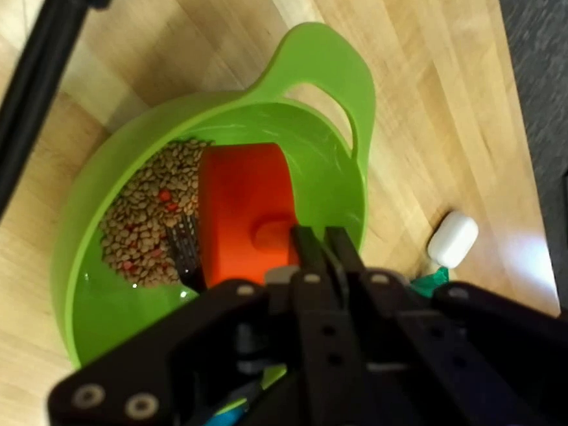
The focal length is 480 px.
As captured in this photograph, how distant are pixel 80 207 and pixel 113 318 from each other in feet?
0.333

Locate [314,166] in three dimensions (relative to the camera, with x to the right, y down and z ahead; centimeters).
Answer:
(1.8, -2.9, 30.1)

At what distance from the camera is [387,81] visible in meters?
0.405

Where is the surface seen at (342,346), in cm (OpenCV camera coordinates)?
(1.1, 2.6, 9.5)

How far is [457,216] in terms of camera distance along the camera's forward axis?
54.9 cm

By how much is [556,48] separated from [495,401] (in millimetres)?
3257

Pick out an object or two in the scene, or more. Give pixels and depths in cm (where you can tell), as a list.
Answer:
- green bowl [321, 47]: 23.6 cm
- red scoop [246, 205]
- black fork [185, 246]: 30.5 cm

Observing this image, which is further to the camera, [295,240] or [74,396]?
[295,240]

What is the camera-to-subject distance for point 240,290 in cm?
11.8

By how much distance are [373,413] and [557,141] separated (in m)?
3.845

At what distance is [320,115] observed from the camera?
0.251 metres

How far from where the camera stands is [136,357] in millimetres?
92

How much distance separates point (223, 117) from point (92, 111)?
2.90 inches

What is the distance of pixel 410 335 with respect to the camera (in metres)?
0.101

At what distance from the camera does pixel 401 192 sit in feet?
1.579

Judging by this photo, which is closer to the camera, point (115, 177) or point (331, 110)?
point (115, 177)

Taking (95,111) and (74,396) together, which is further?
(95,111)

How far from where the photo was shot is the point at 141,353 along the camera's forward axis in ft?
0.308
